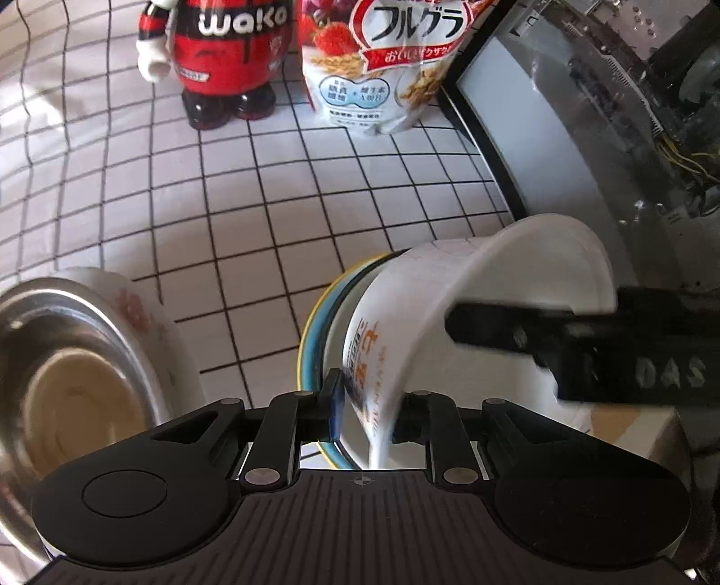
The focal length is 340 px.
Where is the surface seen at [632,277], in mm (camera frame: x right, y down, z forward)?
(222, -17, 213)

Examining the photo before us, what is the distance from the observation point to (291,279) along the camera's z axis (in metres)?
0.247

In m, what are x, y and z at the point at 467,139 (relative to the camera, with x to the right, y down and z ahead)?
(0.126, -0.191, 0.363)

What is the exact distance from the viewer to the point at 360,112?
271 millimetres

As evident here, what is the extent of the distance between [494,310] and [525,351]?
1.8 centimetres

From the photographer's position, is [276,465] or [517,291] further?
[517,291]

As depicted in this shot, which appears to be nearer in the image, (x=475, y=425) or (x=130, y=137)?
(x=475, y=425)

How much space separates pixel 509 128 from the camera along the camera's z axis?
0.294 metres

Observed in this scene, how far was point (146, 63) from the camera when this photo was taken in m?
0.158

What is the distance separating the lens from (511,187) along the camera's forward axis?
31.2cm

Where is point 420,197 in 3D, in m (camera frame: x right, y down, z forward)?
(0.055, -0.096, 0.310)

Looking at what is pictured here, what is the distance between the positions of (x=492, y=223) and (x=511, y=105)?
0.130 m

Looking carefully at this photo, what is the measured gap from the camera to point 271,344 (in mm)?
228

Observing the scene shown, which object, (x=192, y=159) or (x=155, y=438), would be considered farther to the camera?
(x=192, y=159)

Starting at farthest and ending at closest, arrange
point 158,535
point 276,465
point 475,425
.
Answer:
point 475,425 > point 276,465 > point 158,535

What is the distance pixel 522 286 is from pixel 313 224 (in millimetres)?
169

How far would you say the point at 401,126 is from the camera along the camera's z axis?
31.6cm

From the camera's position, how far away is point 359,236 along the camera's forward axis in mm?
276

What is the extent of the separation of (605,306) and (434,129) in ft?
0.952

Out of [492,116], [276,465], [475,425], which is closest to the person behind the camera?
[276,465]

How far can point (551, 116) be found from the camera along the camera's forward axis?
24.4cm

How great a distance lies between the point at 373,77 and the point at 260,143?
0.380 ft

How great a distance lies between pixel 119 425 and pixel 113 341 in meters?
0.063
